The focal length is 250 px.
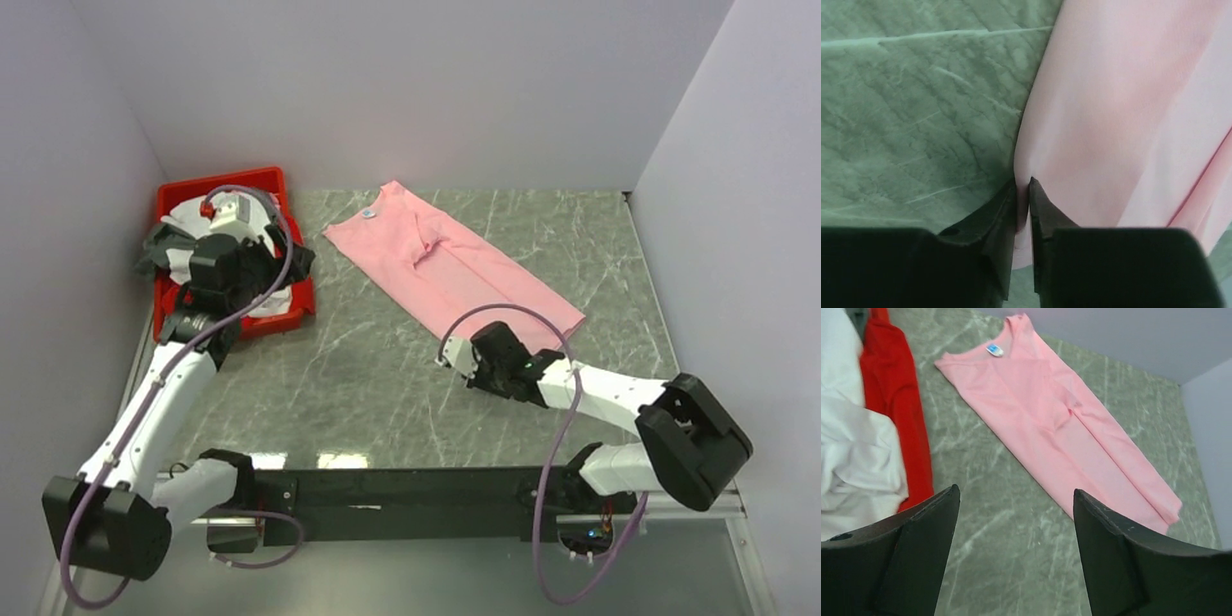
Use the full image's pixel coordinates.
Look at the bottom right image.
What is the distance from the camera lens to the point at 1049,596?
1.323 feet

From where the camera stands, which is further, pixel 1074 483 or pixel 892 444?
pixel 1074 483

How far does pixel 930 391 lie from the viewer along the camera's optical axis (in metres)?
0.399

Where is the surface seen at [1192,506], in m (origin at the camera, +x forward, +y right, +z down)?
(0.666, 0.445, 0.115)

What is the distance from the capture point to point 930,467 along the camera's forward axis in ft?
1.084

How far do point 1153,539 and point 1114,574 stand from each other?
0.017m

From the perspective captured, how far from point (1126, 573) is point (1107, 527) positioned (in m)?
0.020

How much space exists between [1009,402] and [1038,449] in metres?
0.101

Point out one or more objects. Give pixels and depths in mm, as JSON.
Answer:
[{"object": "pink t-shirt", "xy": [1058, 430], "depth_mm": 505}, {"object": "crumpled white t-shirt", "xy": [852, 455], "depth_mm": 256}]

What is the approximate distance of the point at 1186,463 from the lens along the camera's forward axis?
0.711 metres

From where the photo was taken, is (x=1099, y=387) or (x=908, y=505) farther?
(x=1099, y=387)

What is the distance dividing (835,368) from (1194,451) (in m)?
0.865

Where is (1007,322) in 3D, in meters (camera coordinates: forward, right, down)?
(0.520, -0.038, -0.293)

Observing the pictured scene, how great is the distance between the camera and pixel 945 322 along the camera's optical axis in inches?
17.66

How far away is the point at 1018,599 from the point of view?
37.8cm

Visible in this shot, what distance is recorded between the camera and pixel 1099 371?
62.8 cm

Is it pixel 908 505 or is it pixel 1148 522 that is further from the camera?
pixel 1148 522

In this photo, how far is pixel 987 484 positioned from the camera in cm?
40.5
